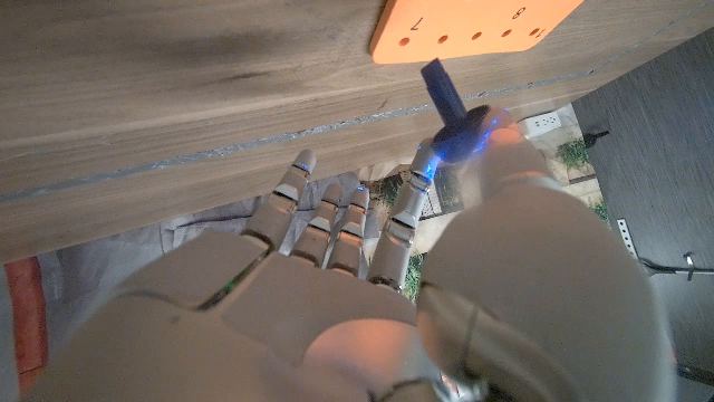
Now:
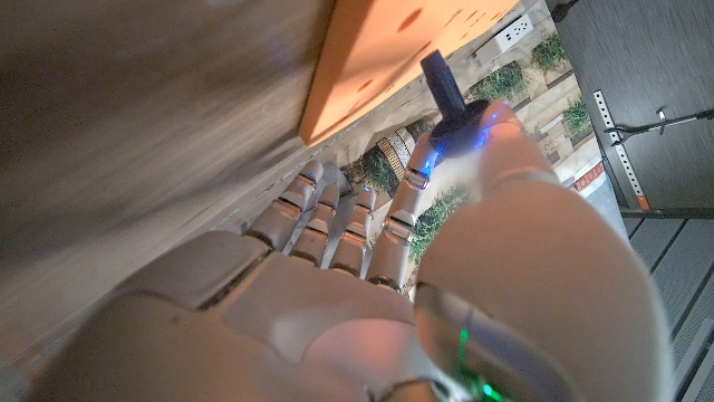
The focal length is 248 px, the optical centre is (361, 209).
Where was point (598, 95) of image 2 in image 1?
[622, 223]
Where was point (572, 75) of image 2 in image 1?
[595, 179]
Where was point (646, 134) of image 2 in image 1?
[673, 276]
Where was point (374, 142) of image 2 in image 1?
[396, 171]
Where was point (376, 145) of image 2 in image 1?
[398, 174]
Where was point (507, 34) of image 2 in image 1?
[536, 121]
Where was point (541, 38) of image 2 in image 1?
[568, 139]
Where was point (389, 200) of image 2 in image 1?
hidden
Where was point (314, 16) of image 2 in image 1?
out of view
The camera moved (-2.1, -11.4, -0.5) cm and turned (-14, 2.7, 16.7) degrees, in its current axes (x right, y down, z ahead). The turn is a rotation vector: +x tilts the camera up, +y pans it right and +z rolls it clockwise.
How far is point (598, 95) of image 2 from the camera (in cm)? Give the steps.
In image 1: (622, 223)
Lens distortion: small, but non-square pixels can throw off triangulation
Depth ≈ 170.7 cm
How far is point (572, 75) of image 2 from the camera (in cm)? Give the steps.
In image 1: (595, 179)
Lens distortion: small, but non-square pixels can throw off triangulation
Depth ≈ 82.7 cm
